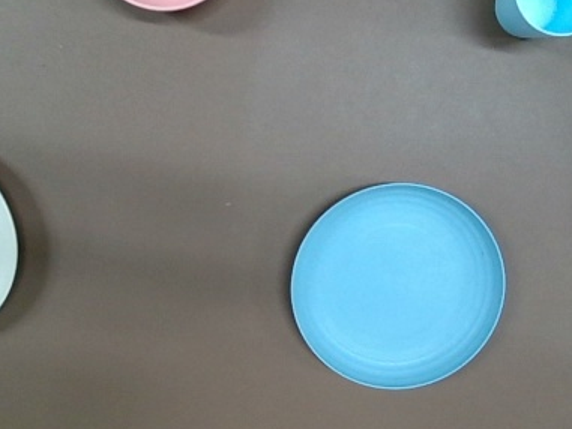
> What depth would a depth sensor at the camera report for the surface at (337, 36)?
53.2 cm from the camera.
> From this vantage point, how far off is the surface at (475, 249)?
Its depth is about 54.7 cm.
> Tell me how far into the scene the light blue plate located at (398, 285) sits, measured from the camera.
It's about 55.8 cm away.
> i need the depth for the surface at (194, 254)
The depth is 56.6 cm.
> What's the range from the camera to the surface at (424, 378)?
Looks like 56.2 cm.
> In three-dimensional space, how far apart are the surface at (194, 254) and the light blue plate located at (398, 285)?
Somewhere around 20.0 cm.
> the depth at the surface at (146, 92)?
About 54.6 cm from the camera.
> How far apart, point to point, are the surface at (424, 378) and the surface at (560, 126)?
27.3 cm
